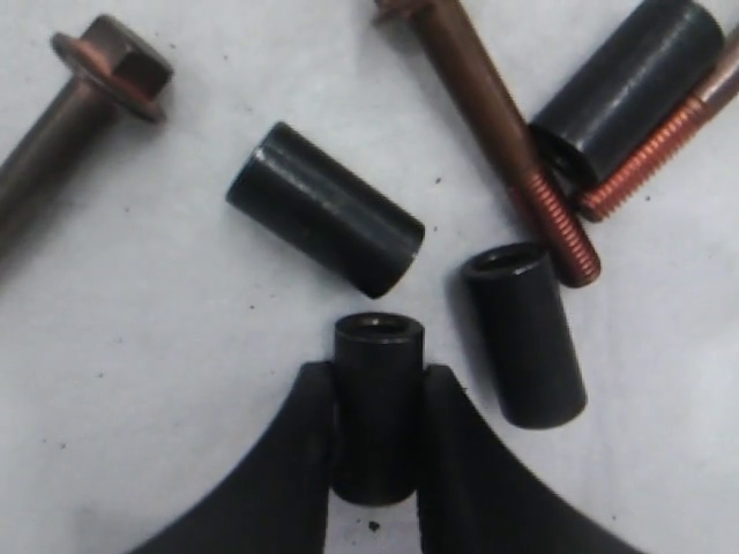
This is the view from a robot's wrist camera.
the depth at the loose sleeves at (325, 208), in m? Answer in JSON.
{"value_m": 0.098}
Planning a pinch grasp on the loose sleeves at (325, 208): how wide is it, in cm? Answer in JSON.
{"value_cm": 1.7}
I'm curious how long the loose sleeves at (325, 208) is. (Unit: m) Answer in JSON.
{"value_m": 0.035}
